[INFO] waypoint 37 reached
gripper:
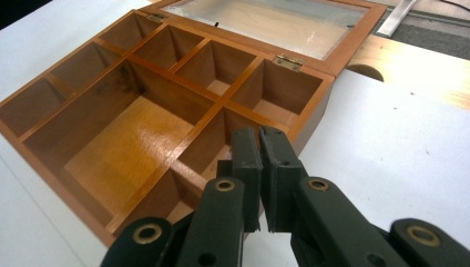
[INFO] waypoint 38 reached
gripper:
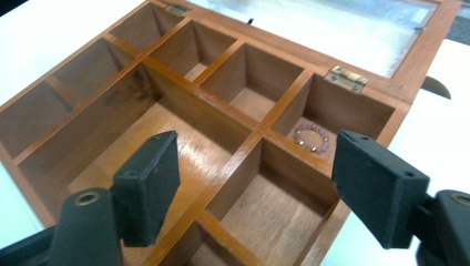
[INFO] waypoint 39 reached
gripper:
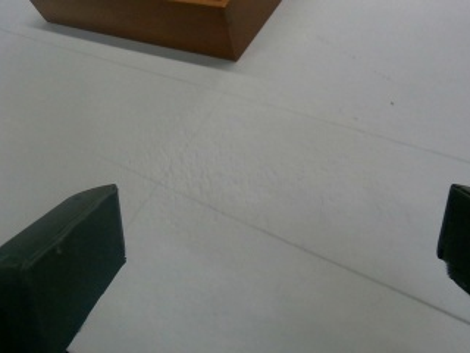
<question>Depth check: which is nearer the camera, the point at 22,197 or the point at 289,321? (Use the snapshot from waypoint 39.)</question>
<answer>point at 289,321</answer>
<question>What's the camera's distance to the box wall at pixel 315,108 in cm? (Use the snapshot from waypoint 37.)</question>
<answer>18.1</answer>
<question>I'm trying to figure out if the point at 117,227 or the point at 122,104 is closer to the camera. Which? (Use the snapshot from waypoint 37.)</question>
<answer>point at 117,227</answer>
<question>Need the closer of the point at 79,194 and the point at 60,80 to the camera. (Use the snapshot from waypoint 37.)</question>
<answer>point at 79,194</answer>
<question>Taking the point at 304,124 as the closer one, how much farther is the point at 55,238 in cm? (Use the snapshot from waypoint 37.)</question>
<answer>2.7</answer>
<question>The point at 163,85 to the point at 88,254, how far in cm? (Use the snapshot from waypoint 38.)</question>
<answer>18.0</answer>
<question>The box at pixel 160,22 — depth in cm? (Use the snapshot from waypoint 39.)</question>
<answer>28.1</answer>
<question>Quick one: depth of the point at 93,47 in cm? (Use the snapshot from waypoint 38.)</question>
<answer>22.8</answer>
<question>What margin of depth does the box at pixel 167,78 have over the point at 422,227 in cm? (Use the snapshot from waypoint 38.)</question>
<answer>12.6</answer>
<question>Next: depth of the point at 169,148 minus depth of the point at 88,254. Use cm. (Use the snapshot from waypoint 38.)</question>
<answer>4.2</answer>
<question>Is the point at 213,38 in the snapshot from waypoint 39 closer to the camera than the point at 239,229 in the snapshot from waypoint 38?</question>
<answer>No</answer>
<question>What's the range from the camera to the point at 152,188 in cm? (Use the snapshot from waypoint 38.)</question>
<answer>7.3</answer>
